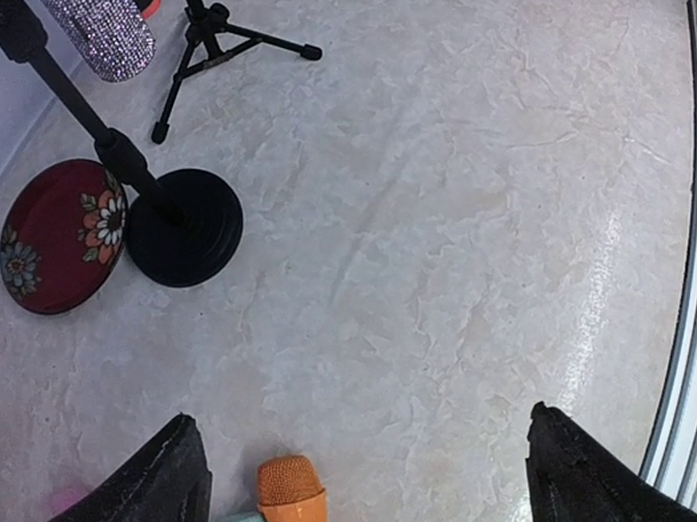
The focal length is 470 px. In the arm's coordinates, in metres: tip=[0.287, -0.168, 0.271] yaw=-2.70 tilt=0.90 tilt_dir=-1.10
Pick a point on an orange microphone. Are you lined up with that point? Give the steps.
Orange microphone: at (293, 497)
Going straight down, the gripper lands at: (382, 422)
Error right in the image ≈ -0.059 m
Error up in the image ≈ -0.053 m
Image right, in the arm's axes = (cos(yaw), sin(yaw)) = (cos(-2.70), sin(-2.70)) = (-0.904, -0.427)
Image up, in the arm's axes = (-sin(yaw), cos(yaw)) = (0.427, -0.904)
Move = error right × image right + error up × image up = -0.059 × (-0.904, -0.427) + (-0.053) × (0.427, -0.904) = (0.031, 0.073) m
Target = tip + move = (0.287, -0.168) + (0.031, 0.073) = (0.318, -0.095) m
Distance to move = √(0.031² + 0.073²) = 0.079 m
Lined up (within 0.02 m)? 0.079 ≥ 0.02, so no
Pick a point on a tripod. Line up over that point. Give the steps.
Tripod: at (207, 21)
Going straight down, the gripper lands at: (382, 422)
Error right in the image ≈ -0.157 m
Error up in the image ≈ 0.360 m
Image right, in the arm's axes = (cos(yaw), sin(yaw)) = (cos(-2.70), sin(-2.70)) = (-0.904, -0.427)
Image up, in the arm's axes = (-sin(yaw), cos(yaw)) = (0.427, -0.904)
Move = error right × image right + error up × image up = -0.157 × (-0.904, -0.427) + 0.360 × (0.427, -0.904) = (0.296, -0.258) m
Target = tip + move = (0.287, -0.168) + (0.296, -0.258) = (0.583, -0.426) m
Distance to move = √(0.296² + (-0.258)²) = 0.393 m
Lined up before moving (within 0.02 m)? 0.393 ≥ 0.02, so no
